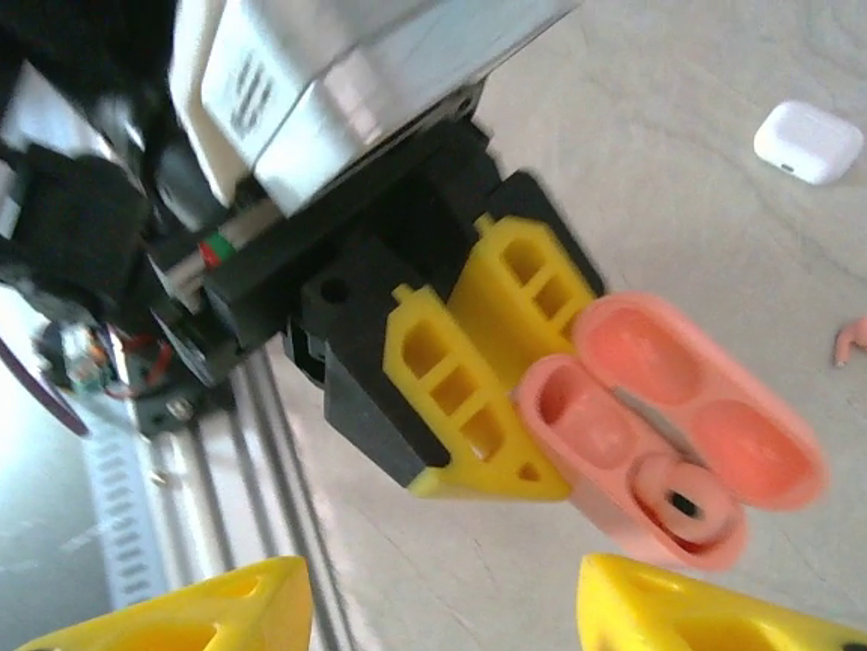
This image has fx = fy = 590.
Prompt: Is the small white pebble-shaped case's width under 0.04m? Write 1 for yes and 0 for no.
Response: 0

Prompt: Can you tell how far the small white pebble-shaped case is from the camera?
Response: 0.375m

